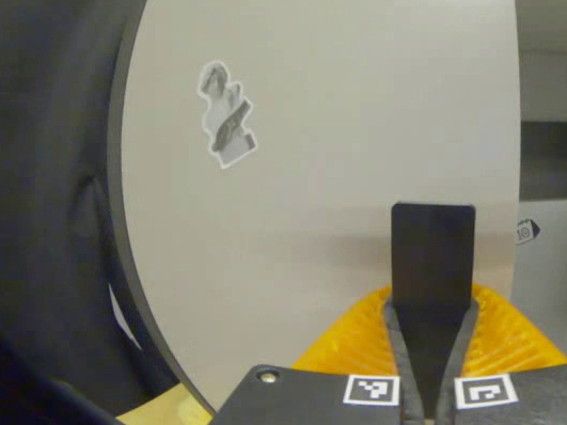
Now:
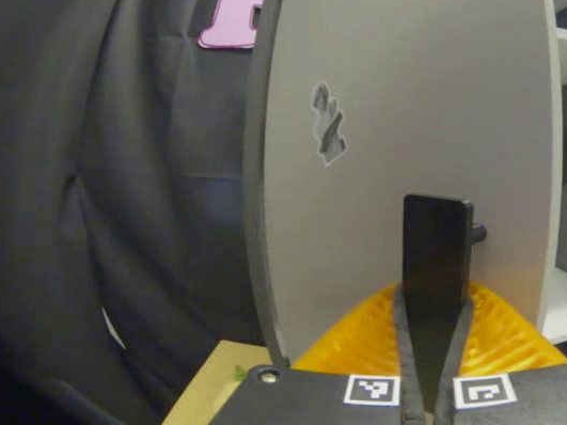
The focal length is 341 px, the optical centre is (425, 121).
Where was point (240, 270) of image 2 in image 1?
hidden
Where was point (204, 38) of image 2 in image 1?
hidden
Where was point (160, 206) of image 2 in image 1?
hidden
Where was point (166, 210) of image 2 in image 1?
hidden
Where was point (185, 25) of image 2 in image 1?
hidden
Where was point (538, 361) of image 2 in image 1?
on the gripper
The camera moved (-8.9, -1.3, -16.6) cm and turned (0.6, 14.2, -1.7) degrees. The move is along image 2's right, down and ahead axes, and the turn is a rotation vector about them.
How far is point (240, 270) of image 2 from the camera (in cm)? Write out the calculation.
Same point in image 1: hidden, so can't triangulate
Depth by eye ≈ 64.7 cm
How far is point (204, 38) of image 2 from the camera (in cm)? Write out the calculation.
Same point in image 1: hidden, so can't triangulate
Depth by eye ≈ 70.5 cm
